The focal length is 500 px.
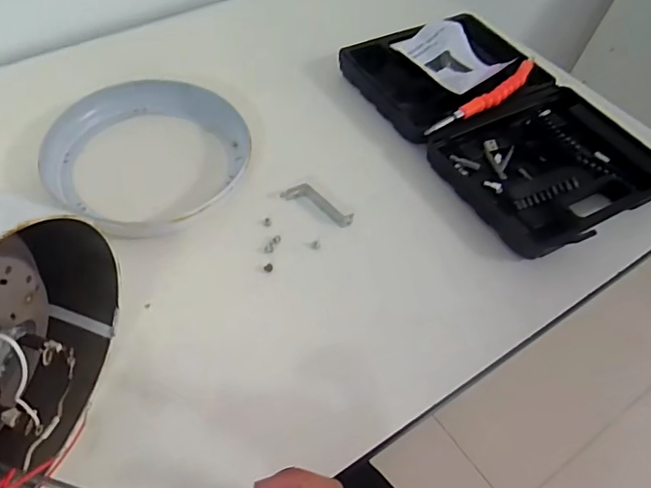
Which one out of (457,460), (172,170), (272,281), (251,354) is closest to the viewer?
(251,354)

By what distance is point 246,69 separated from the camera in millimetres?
610

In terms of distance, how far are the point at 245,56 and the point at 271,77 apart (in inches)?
2.15

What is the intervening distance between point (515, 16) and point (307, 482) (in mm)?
1186

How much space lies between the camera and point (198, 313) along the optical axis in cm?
42.3

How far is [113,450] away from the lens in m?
0.35

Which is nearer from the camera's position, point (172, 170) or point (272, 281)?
point (272, 281)

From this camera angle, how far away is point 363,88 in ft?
1.96

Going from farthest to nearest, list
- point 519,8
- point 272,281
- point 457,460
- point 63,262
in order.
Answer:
point 519,8, point 457,460, point 272,281, point 63,262

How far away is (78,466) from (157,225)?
20.7cm

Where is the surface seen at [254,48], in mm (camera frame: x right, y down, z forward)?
(-91, -245, 638)

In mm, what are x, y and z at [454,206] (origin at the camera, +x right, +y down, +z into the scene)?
(127, -38, 525)

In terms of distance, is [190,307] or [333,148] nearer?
[190,307]

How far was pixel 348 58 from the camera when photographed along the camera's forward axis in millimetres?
601

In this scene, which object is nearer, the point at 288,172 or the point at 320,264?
the point at 320,264

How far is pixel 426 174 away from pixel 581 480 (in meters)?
0.88

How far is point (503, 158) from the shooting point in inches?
21.96

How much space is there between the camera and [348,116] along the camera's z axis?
22.83 inches

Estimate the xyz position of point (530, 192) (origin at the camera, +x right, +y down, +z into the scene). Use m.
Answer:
(0.198, -0.050, 0.520)

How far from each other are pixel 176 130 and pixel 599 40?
1.05 metres

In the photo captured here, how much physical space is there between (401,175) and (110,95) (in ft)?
1.07

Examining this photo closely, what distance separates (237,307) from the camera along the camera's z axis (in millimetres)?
431

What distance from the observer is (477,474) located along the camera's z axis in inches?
41.23
